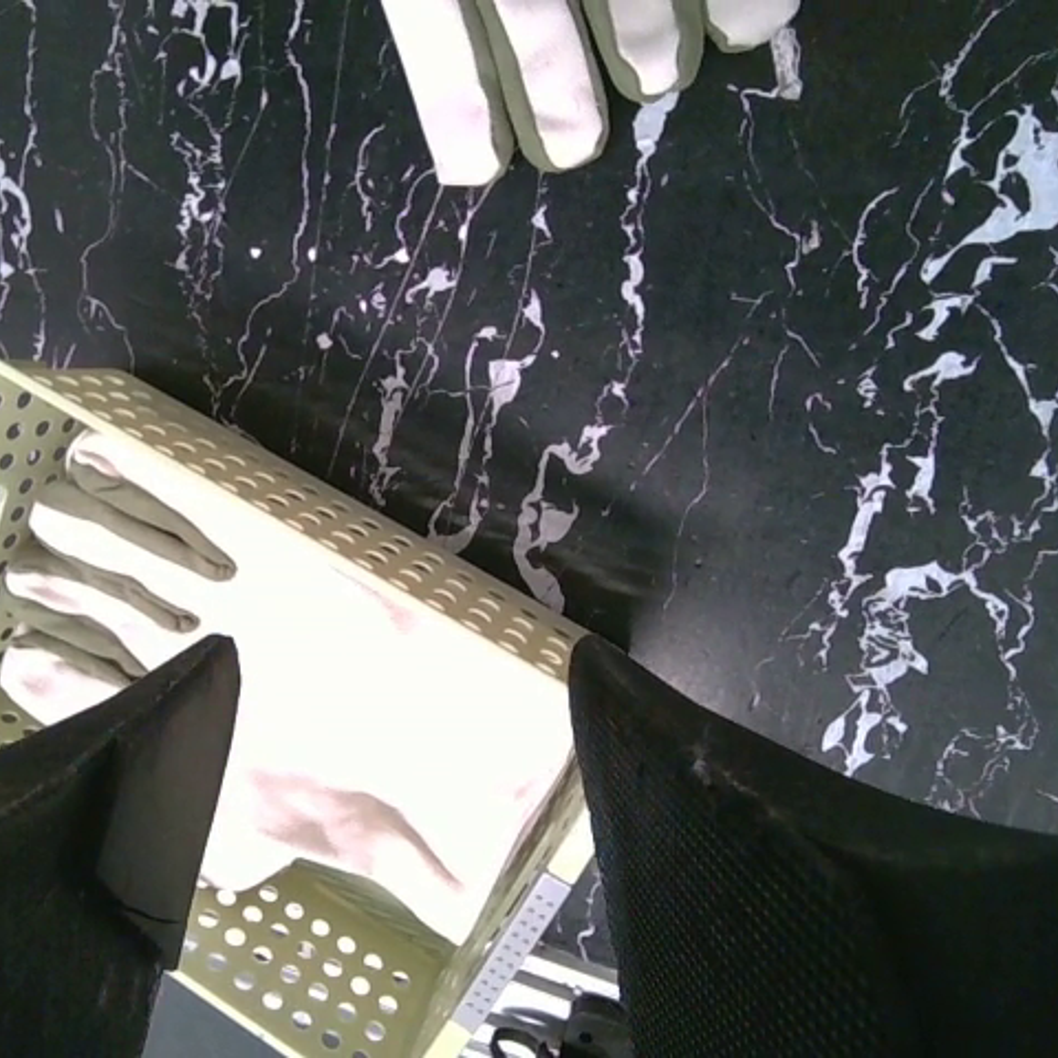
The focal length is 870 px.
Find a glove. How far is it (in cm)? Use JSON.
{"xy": [351, 721], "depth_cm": 36.3}
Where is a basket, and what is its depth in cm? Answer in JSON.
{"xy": [316, 959], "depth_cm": 39.2}
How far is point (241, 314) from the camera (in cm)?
38.0
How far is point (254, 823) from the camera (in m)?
0.36
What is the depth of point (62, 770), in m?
0.09
